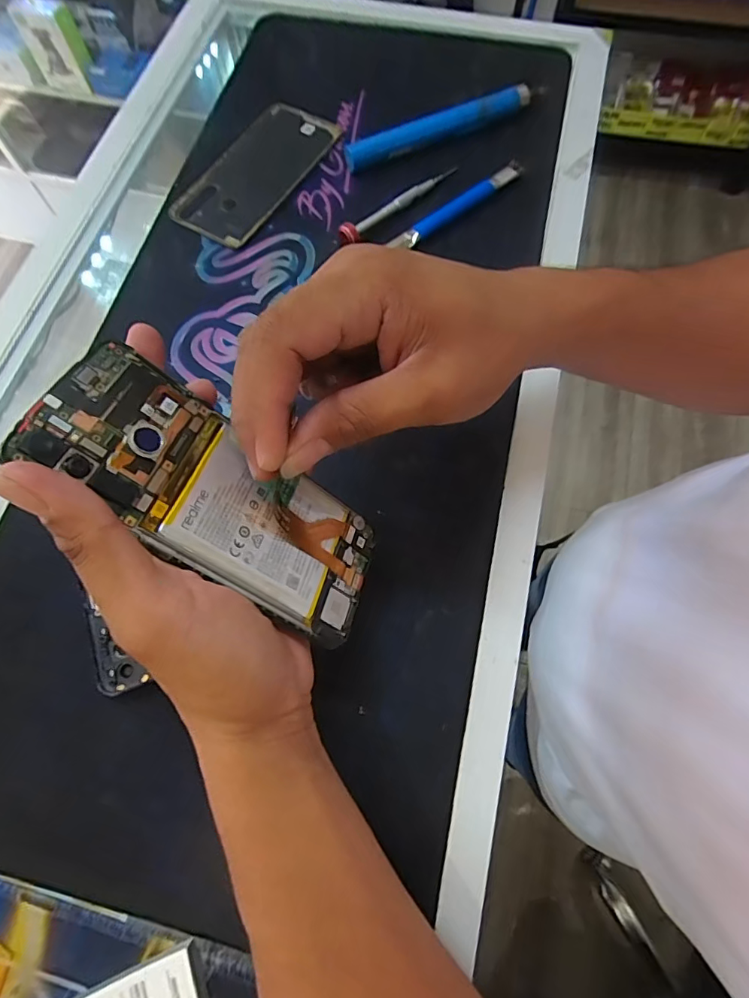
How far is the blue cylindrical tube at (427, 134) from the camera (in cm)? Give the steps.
Edge pixels: (345, 159), (532, 94)
Real size ~ 16.5 cm
Size in the image = sqrt((532 - 345)**2 + (159 - 94)**2) = 198 px
Focal length ~ 490 px
Depth = focal length * real size / size in the image = 490 * 16.5 / 198 = 40.8 cm
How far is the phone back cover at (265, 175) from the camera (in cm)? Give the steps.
Edge pixels: (313, 115), (198, 234)
Real size ~ 13.7 cm
Size in the image = sqrt((313 - 198)**2 + (234 - 115)**2) = 165 px
Depth = focal length * real size / size in the image = 490 * 13.7 / 165 = 40.7 cm
